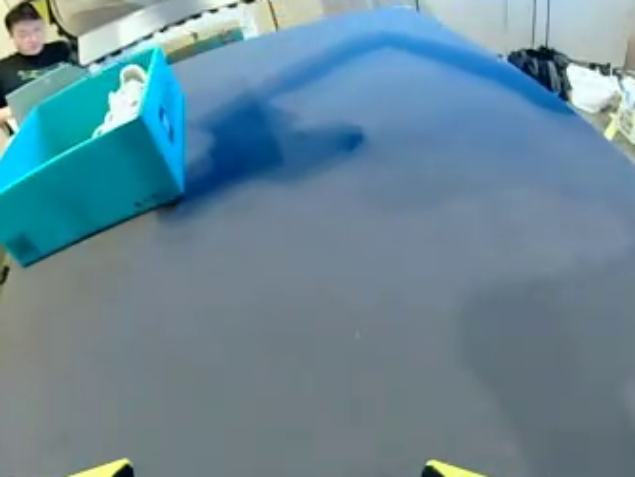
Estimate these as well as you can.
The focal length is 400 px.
depth at the point at (65, 270) = 49.0 cm
estimated 3D distance, the point at (440, 164) to the point at (46, 289) = 55.9 cm
farther object (the point at (327, 33) | the point at (46, 289)) = the point at (327, 33)
the point at (31, 52) or the point at (440, 164) in front = the point at (440, 164)
depth of the point at (320, 453) = 28.1 cm
measured depth of the point at (364, 462) = 27.0 cm
